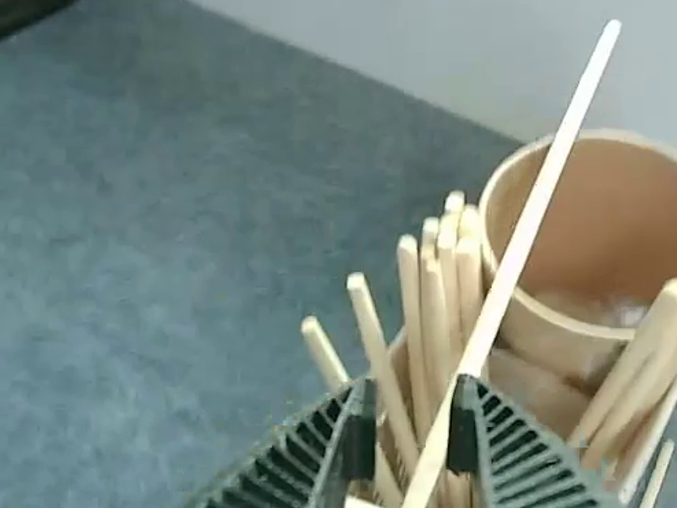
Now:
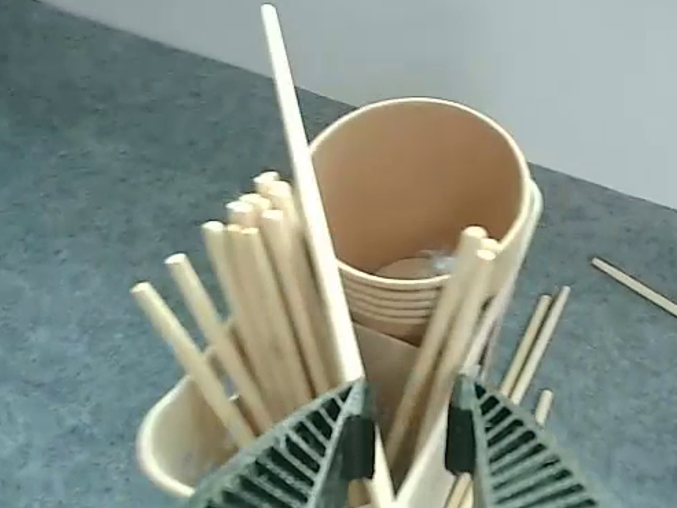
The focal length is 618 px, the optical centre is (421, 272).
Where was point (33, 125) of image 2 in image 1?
[161, 110]
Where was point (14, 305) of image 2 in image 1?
[131, 282]
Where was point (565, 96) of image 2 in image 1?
out of view
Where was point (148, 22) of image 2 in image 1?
[277, 21]
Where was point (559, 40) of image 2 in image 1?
out of view
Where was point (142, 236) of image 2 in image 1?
[258, 229]
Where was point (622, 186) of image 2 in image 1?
out of view
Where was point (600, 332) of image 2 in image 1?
out of view
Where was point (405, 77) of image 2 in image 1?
[532, 96]
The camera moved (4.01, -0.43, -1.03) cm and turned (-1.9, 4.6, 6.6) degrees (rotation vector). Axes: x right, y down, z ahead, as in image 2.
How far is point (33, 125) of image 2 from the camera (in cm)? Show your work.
In image 1: (161, 110)
Lens distortion: small
Without the rotation = (161, 110) rotated by (1.9, -4.6, -6.6) degrees = (79, 117)
Shift in x = 79 - 33 = 46 px
Pixels from centre = 79 - 421 = -342 px
Depth = (focal length * move right - pixels from centre * move ahead) / shift = (618 * 4.01 - (-342) * (-1.03)) / 46 = (2478.18 - 352.26) / 46 = 2125.92 / 46 = 46.2 cm
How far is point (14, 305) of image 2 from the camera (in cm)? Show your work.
In image 1: (131, 282)
Lens distortion: small
Without the rotation = (131, 282) rotated by (1.9, -4.6, -6.6) degrees = (70, 299)
Shift in x = 70 - 14 = 56 px
Pixels from centre = 70 - 421 = -351 px
Depth = (focal length * move right - pixels from centre * move ahead) / shift = (618 * 4.01 - (-351) * (-1.03)) / 56 = (2478.18 - 361.53) / 56 = 2116.65 / 56 = 37.8 cm
